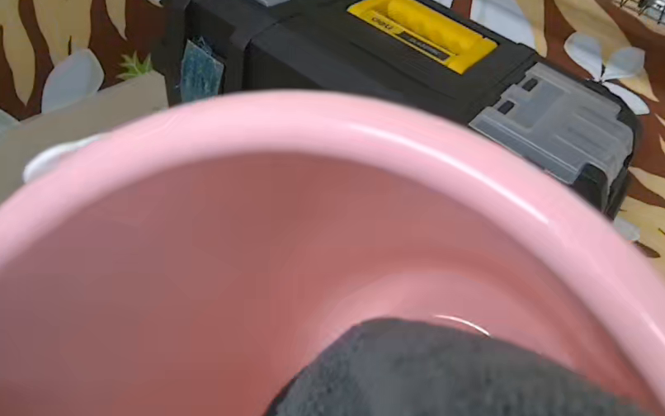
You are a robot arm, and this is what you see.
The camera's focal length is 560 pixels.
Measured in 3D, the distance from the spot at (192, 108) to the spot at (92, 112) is 539 mm.
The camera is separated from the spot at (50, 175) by 149 mm.
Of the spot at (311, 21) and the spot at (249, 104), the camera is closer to the spot at (249, 104).
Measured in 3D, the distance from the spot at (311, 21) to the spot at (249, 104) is 339 mm.
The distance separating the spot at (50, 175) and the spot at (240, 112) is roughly 52 mm.
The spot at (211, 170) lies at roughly 142 mm from the camera.
